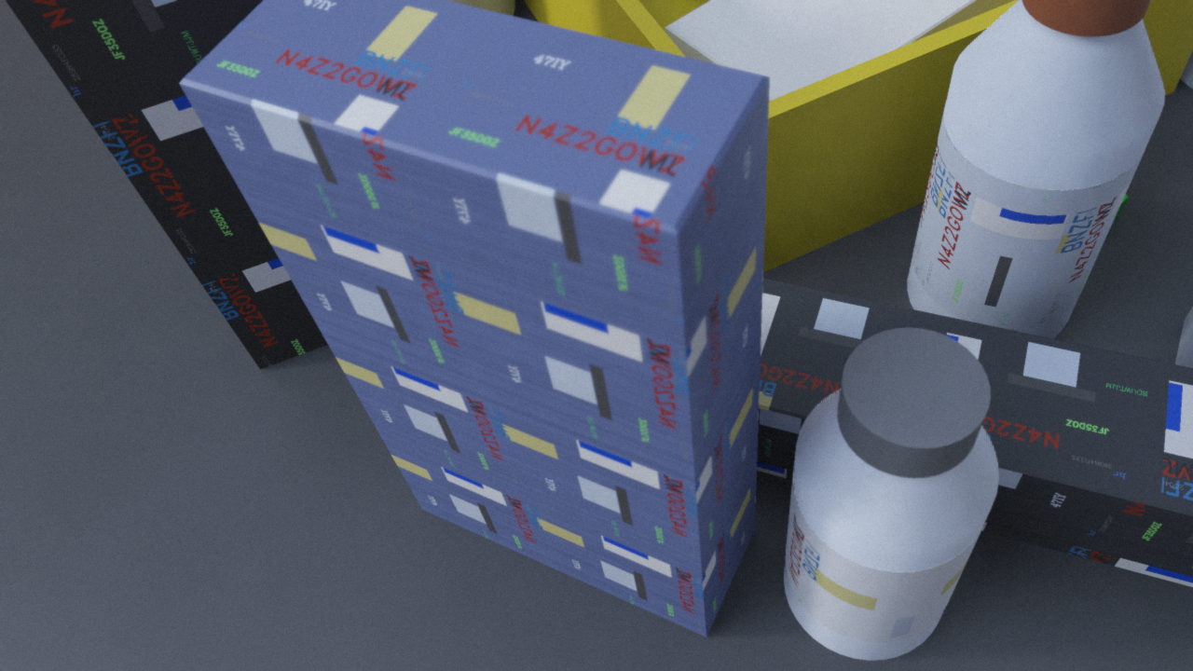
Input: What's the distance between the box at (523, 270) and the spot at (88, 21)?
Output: Roughly 15.0 centimeters.
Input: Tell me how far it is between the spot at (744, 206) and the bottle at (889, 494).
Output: Just about 7.9 centimeters.
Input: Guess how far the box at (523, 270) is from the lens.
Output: The box at (523, 270) sits about 18.0 centimeters away.
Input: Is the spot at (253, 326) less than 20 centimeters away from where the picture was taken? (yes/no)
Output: No
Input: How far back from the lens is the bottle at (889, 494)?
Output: Its depth is about 21.8 centimeters.
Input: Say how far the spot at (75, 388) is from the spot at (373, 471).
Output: Around 12.6 centimeters.
